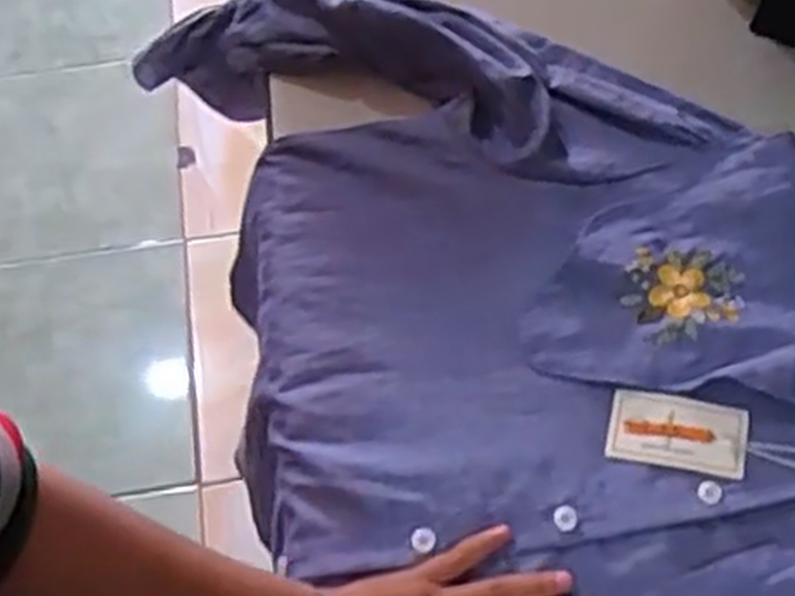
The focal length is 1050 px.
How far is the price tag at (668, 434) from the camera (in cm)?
62.2
